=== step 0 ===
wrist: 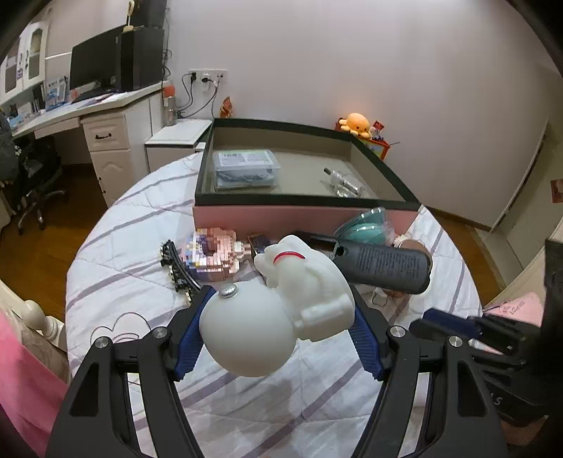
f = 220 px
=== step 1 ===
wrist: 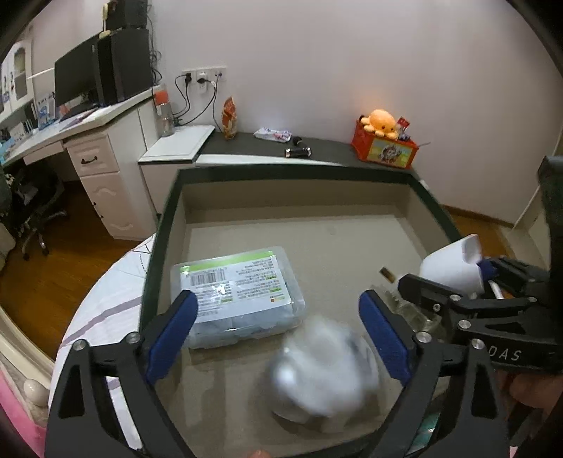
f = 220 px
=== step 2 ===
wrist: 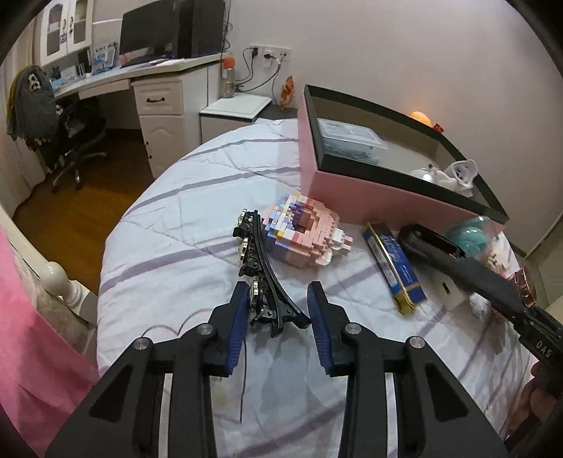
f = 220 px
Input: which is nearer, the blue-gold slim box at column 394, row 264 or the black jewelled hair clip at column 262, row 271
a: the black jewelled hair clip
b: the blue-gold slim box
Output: a
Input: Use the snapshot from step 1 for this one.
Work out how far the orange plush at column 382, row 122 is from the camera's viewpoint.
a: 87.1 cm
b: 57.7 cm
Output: a
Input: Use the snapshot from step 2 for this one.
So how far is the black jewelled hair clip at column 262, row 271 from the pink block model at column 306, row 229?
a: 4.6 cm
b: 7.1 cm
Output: a
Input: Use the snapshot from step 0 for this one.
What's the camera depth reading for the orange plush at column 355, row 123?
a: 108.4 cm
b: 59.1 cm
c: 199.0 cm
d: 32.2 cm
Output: a
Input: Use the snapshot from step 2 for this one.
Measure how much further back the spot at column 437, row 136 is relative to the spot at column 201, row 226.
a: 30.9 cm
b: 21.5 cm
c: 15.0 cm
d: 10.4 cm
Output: c
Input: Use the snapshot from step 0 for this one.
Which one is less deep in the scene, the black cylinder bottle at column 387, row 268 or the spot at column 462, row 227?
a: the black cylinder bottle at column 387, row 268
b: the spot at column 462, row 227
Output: a
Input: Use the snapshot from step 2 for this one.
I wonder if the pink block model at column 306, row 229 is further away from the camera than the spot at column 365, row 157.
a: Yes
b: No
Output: b
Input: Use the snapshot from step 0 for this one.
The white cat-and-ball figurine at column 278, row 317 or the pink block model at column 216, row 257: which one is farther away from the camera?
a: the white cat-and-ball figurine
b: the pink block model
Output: b
